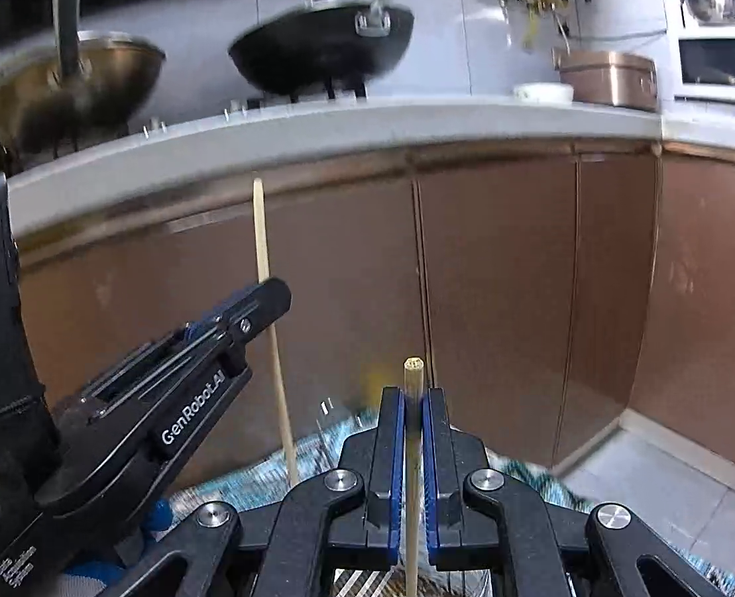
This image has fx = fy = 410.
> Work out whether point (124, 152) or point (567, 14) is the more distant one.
point (567, 14)
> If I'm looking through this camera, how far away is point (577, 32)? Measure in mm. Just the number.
1111
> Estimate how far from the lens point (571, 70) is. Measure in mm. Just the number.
996
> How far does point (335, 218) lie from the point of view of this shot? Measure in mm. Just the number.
392
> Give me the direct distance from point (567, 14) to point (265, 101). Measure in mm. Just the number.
1211
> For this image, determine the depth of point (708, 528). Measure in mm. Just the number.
541
